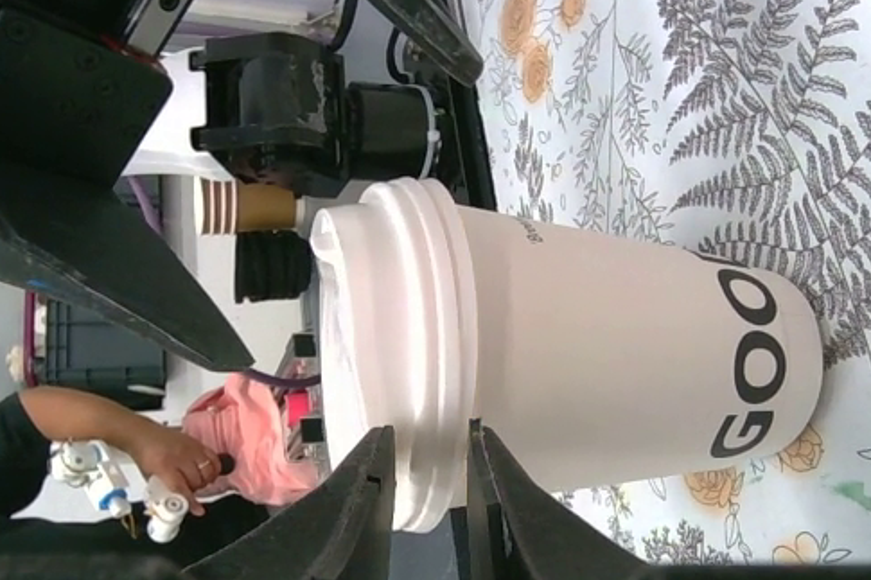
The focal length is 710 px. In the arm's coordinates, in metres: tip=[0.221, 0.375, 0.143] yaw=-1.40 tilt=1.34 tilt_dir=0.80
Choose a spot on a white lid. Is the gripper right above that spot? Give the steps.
White lid: at (394, 261)
Going straight down, the gripper lands at: (443, 441)
Error right in the image ~ -0.009 m
Error up in the image ~ 0.039 m
Image right, in the arm's axes = (cos(yaw), sin(yaw)) = (cos(-1.40), sin(-1.40)) = (0.170, -0.985)
Image up, in the arm's axes = (-sin(yaw), cos(yaw)) = (0.985, 0.170)
Move = error right * image right + error up * image up = -0.009 * (0.170, -0.985) + 0.039 * (0.985, 0.170) = (0.037, 0.015) m
New position = tip + move = (0.221, 0.375) + (0.037, 0.015) = (0.258, 0.390) m
Length of the move = sqrt(0.037**2 + 0.015**2) = 0.040 m
Lined up (within 0.02 m)? 0.040 >= 0.02, so no
